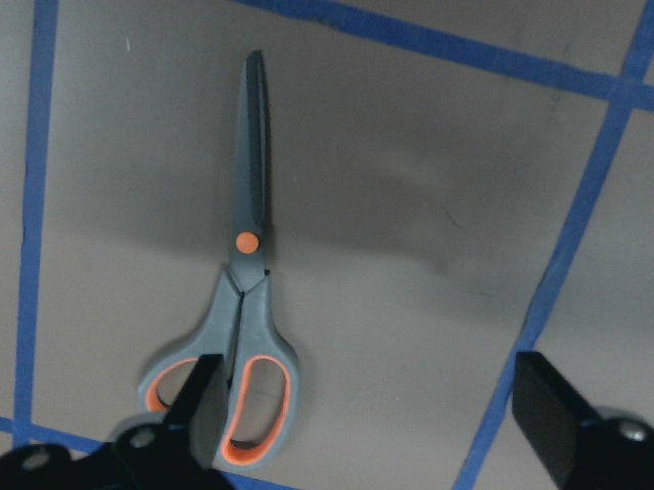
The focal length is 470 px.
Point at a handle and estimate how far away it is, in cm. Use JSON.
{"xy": [260, 341], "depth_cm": 21.2}
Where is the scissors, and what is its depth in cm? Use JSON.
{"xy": [237, 331], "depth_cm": 21.3}
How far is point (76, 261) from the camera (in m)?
0.21
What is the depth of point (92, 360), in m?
0.22
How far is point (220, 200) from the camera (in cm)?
20.2
